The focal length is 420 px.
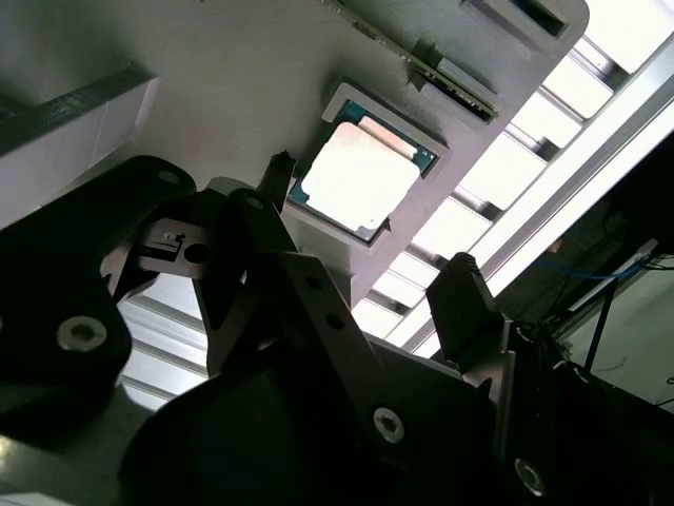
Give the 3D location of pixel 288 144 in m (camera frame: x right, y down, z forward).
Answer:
(-0.022, -0.049, 0.193)

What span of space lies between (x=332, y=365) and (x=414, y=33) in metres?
0.15

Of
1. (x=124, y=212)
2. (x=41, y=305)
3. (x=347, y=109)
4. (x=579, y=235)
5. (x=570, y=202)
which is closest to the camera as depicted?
(x=41, y=305)

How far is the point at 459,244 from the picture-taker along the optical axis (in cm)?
23.0

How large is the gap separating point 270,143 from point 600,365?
138.9 cm

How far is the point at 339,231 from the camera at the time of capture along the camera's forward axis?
20.5cm

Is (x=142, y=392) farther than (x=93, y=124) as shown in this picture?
Yes

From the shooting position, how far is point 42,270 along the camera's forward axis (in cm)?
6.7

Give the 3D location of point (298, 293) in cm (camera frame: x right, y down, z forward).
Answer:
(-0.8, 0.9, 8.5)

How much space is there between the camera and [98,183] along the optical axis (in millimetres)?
92

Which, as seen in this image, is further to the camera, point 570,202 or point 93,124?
point 570,202

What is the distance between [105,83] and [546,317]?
126.1cm

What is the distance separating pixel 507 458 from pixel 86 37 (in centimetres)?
20.6

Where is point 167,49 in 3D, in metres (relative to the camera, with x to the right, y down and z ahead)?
(-0.070, -0.084, 0.171)

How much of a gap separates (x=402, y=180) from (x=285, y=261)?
10.8 cm

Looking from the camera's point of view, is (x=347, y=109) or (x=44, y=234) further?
(x=347, y=109)

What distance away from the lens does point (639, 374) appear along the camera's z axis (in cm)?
126.2

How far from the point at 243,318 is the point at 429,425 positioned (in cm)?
4.9

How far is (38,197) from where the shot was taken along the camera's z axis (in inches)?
5.13

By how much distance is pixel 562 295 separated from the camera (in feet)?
3.92

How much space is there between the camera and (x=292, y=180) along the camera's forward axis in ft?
0.63

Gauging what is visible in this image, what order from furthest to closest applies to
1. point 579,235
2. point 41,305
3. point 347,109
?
point 579,235 → point 347,109 → point 41,305

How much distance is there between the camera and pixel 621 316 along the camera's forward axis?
3.694 ft
